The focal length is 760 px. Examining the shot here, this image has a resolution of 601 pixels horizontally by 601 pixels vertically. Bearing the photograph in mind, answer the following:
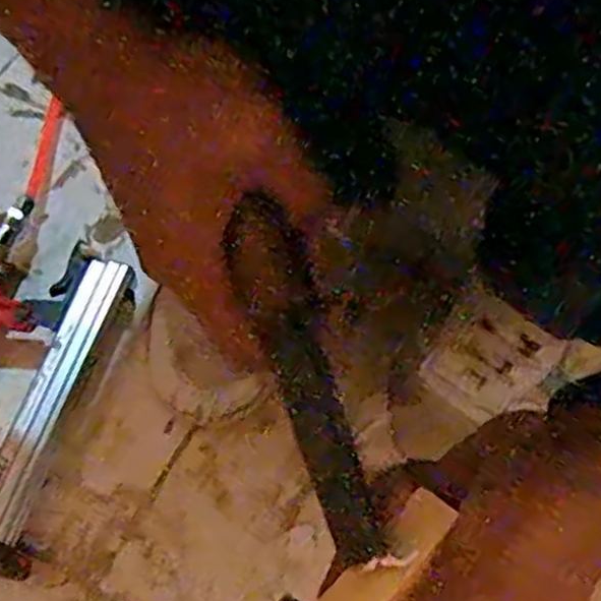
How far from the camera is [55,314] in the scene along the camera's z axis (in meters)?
0.478

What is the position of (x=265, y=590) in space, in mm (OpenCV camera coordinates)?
(-19, 169, 428)

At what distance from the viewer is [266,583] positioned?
0.430m

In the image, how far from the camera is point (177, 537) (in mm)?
440

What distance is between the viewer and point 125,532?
17.21 inches

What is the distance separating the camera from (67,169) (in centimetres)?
57.5

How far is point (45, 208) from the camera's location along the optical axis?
55.6 centimetres

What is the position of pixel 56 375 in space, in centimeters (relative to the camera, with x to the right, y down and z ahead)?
(-15.0, 4.6, 45.4)

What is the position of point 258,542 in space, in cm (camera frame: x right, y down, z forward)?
(-2.4, 14.5, 44.2)

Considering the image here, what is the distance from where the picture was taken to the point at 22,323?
0.472 metres

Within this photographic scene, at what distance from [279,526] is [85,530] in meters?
0.117

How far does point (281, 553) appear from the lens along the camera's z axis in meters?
0.439

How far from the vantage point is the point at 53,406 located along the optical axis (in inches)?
17.55
